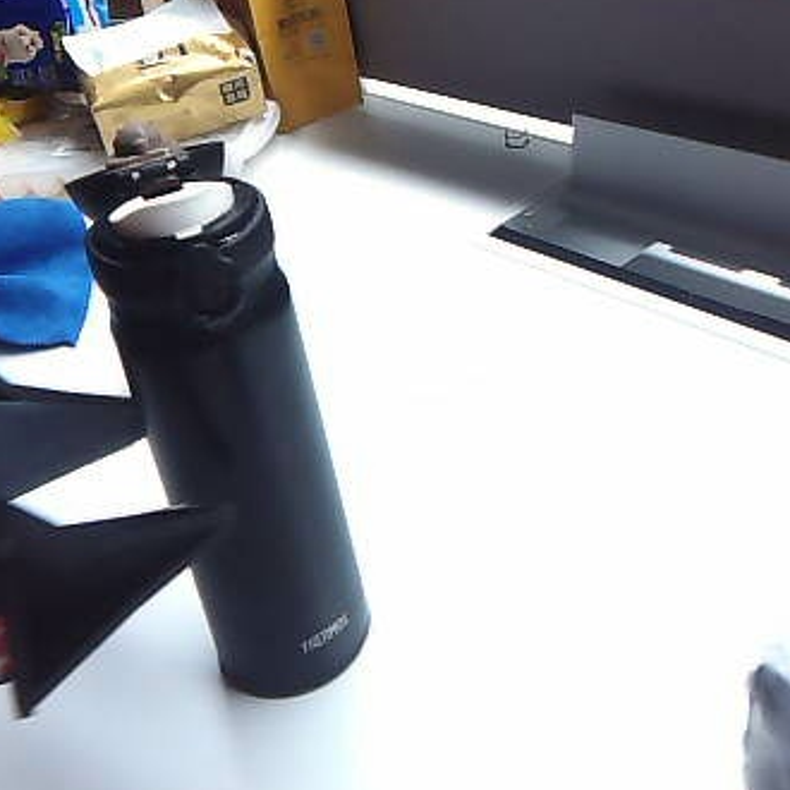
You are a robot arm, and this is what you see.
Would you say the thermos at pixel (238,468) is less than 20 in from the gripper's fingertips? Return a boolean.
True

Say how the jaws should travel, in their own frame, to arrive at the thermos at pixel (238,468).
The TCP reaches the thermos at pixel (238,468) after a tool-frame translation of 0.061 m to the left, 0.185 m down and 0.223 m forward.

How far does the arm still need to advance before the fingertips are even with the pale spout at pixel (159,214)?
0.246 m or so.

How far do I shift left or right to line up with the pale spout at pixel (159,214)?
0.083 m to the left to line up with the pale spout at pixel (159,214).

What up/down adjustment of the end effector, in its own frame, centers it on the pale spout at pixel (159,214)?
The up/down move of the end effector in its own frame that lines it up with the pale spout at pixel (159,214) is 0.095 m down.

